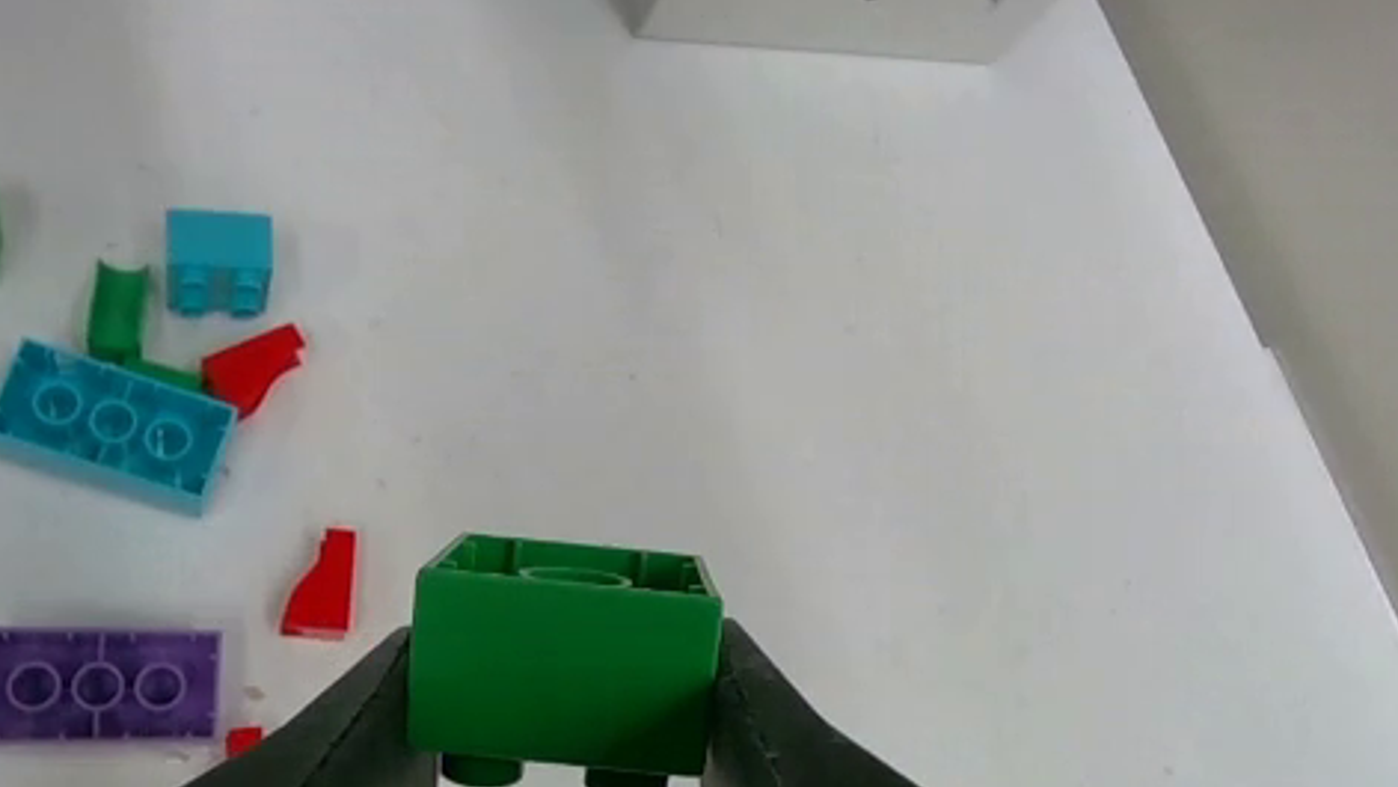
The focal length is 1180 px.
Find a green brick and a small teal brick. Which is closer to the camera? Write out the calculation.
Green brick: at (556, 651), depth ~ 12.0 cm
Small teal brick: at (93, 423), depth ~ 34.0 cm
Compare the depths: 12.0 < 34.0
Closer: green brick
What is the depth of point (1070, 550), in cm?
47.6
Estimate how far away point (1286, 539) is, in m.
0.524
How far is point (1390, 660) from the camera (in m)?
0.523
